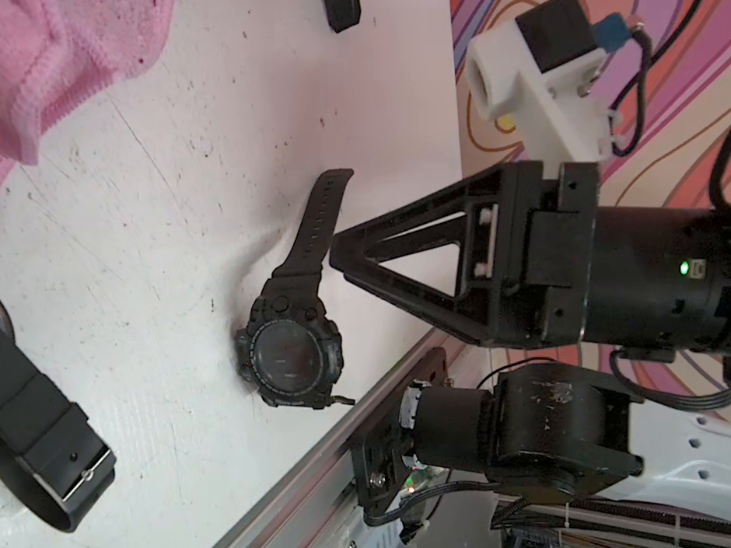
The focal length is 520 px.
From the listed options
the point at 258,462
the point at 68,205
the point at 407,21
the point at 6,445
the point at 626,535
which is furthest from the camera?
the point at 626,535

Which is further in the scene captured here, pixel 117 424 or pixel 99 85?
pixel 117 424

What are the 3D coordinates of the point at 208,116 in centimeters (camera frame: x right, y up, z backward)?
(-7.6, 7.0, -25.0)

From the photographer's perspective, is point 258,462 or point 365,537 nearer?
point 258,462

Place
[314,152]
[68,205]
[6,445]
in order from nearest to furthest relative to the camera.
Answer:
[6,445]
[68,205]
[314,152]

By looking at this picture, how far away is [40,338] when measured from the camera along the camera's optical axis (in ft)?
0.519

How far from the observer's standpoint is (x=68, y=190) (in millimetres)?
174

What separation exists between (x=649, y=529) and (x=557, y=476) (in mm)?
401

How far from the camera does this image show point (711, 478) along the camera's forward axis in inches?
15.39

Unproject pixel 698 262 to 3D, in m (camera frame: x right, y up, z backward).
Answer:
(0.130, 0.002, -0.259)

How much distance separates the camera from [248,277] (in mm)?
271

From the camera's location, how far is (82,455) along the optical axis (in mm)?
136

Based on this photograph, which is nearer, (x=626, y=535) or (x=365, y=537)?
(x=365, y=537)

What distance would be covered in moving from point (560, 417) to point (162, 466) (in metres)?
0.273

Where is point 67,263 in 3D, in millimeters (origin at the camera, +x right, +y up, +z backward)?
(-107, 5, -171)

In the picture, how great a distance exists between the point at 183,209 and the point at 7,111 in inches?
4.55

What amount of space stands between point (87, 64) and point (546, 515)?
0.743 metres

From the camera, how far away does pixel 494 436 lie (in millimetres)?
395

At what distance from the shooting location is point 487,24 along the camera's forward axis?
673 millimetres

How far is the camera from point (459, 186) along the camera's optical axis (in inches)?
10.51

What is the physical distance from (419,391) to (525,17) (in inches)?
10.07

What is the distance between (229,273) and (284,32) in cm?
14.2

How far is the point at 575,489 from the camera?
1.265 ft
